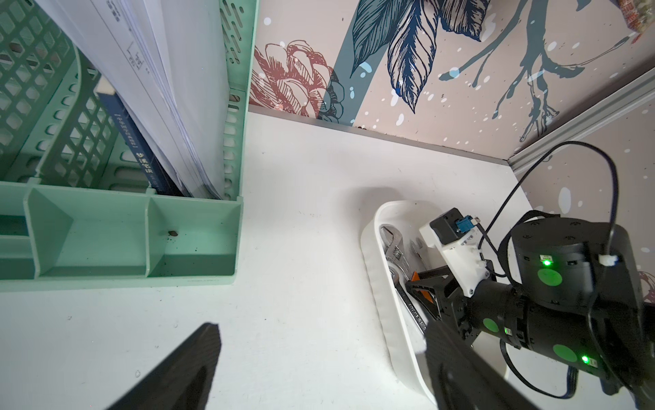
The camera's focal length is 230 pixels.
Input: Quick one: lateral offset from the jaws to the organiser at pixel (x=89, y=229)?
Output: Left by 0.243 m.
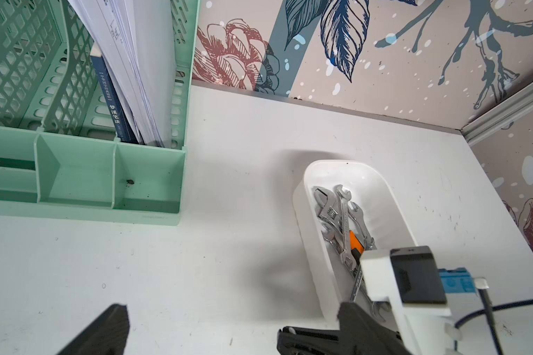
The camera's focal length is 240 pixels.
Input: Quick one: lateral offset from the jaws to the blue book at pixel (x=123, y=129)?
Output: Left by 0.131 m.
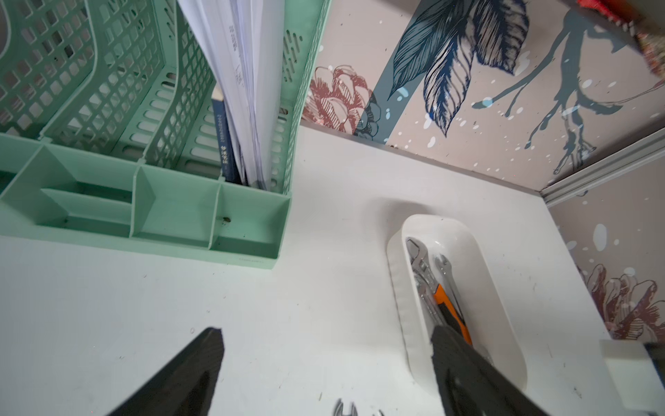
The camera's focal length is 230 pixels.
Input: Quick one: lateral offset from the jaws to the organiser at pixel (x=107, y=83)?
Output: Left by 0.281 m.
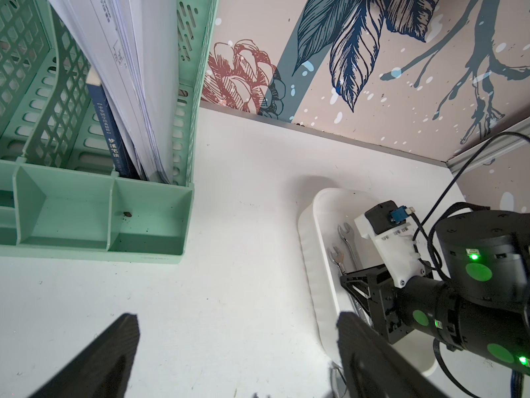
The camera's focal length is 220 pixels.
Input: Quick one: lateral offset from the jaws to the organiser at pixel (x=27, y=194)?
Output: Left by 0.215 m.
